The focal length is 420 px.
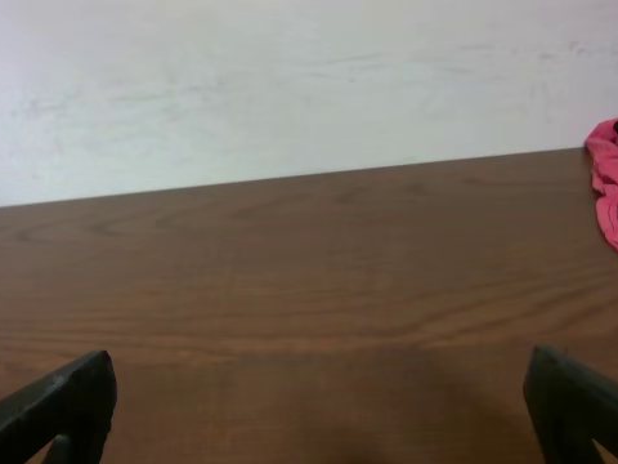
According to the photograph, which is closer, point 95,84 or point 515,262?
point 515,262

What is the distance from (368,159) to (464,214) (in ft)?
0.54

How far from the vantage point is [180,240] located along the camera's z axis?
0.51 m

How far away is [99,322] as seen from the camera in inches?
15.64

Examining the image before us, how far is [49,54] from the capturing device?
0.54m

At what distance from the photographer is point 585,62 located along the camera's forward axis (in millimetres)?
473

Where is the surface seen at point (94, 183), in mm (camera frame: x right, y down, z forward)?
(-323, -73, 633)

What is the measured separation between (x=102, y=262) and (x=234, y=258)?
16.8 cm

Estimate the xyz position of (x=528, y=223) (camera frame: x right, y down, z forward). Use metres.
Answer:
(0.225, -0.009, 0.421)

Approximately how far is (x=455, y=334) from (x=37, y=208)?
0.66 metres

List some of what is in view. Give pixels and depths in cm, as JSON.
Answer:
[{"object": "white wall", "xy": [294, 77], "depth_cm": 52.0}]

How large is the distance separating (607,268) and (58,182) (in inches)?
27.84

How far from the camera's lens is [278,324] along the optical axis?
1.178 feet

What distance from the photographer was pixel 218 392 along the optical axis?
1.009 ft

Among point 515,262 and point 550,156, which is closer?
point 515,262

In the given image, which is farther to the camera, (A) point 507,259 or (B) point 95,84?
(B) point 95,84

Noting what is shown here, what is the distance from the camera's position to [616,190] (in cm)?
39.6

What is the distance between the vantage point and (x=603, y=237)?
38.4 centimetres
